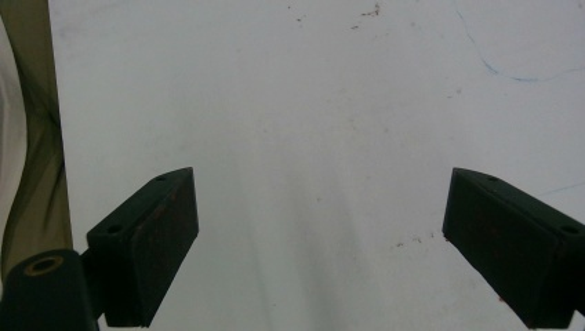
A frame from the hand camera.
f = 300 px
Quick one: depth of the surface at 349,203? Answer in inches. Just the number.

7.6

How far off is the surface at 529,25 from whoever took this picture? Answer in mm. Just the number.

212

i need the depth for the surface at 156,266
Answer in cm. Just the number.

7.3

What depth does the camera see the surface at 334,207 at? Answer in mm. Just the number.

194

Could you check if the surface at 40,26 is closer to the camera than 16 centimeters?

No.

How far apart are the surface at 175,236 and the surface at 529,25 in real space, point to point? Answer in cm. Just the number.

26.7

